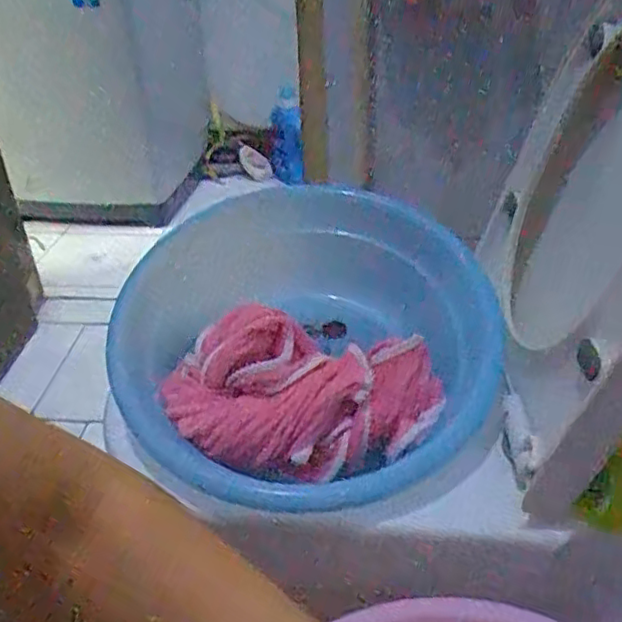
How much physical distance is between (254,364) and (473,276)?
219mm

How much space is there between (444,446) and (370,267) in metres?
0.217

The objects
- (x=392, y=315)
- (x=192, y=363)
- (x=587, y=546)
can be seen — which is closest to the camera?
(x=587, y=546)

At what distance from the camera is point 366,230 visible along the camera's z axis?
661 millimetres

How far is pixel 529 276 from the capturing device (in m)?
0.540

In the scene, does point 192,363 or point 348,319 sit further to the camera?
point 348,319

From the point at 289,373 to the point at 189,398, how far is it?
9.8 centimetres

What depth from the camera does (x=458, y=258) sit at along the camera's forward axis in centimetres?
58.9

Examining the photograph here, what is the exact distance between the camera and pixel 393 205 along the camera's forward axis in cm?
61.2

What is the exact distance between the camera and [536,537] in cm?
51.8

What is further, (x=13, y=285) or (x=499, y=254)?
(x=13, y=285)

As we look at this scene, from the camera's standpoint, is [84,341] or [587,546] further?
[84,341]

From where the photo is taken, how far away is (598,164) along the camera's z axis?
0.401 m

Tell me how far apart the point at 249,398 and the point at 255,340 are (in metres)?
0.054

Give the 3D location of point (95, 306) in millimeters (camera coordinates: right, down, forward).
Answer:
(-494, -10, 1441)

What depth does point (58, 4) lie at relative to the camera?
1.384 m

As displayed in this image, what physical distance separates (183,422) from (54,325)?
3.164ft

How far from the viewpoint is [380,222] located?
64.0 cm

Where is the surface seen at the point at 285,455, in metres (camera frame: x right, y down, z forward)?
(-0.023, 0.131, 0.571)

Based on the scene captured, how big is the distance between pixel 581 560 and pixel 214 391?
34.6 centimetres

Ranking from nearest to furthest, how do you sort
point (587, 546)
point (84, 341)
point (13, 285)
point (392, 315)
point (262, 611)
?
point (262, 611) → point (587, 546) → point (392, 315) → point (13, 285) → point (84, 341)

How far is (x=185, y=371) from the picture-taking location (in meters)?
0.603

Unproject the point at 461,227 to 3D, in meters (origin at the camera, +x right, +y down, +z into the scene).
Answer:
(0.136, -0.075, 0.568)
